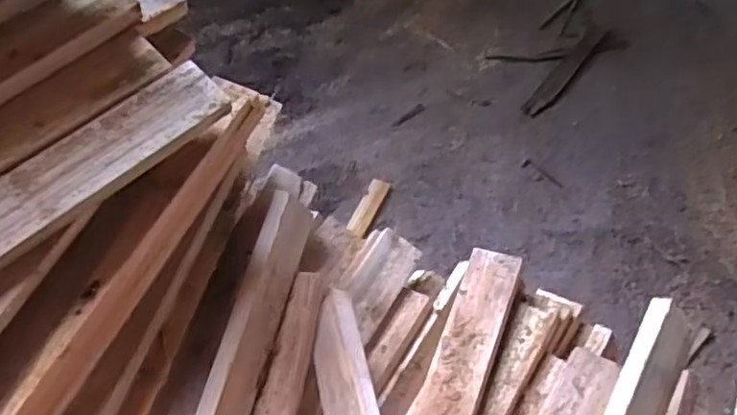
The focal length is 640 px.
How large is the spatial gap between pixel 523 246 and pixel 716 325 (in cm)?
49.6

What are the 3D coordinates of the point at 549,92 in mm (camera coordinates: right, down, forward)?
(573, -363, 2013)

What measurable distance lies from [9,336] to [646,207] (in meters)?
1.66

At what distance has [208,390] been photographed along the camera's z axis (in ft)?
1.82

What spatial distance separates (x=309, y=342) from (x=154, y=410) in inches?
5.85

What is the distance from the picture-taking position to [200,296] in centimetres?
59.6

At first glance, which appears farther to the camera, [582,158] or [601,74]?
[601,74]

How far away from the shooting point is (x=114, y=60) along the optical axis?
1.700ft

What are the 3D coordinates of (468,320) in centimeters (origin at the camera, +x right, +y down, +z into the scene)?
(9.8, 11.0, 61.9)

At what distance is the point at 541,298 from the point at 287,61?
1691mm

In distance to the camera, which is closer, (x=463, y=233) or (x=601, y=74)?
(x=463, y=233)

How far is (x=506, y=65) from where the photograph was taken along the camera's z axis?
210.3 cm

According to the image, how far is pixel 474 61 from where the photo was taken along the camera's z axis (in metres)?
2.10

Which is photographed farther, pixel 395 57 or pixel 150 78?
pixel 395 57

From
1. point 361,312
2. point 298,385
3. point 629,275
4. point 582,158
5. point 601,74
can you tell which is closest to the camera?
point 298,385

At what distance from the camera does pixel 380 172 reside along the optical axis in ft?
6.11

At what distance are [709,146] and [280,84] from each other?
4.449 ft

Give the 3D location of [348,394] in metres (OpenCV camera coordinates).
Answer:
(-0.017, 0.158, 0.538)

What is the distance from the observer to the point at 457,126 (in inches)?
76.78

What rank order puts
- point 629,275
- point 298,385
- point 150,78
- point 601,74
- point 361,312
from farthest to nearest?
point 601,74 > point 629,275 > point 361,312 > point 298,385 > point 150,78

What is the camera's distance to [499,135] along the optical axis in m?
1.91

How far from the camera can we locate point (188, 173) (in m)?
0.54

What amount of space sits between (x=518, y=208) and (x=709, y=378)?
0.62m
